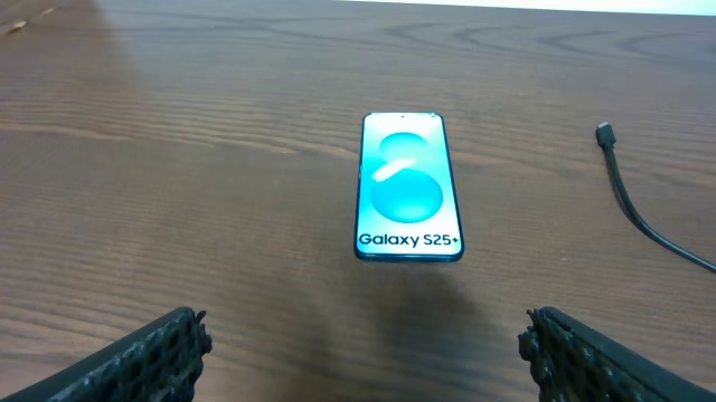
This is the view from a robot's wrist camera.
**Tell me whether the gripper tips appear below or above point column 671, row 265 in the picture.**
below

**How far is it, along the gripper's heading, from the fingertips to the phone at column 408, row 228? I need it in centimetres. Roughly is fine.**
around 15 centimetres

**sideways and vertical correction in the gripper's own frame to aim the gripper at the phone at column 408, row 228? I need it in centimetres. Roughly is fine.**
3 centimetres right and 6 centimetres down

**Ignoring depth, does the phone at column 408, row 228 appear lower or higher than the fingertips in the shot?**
higher

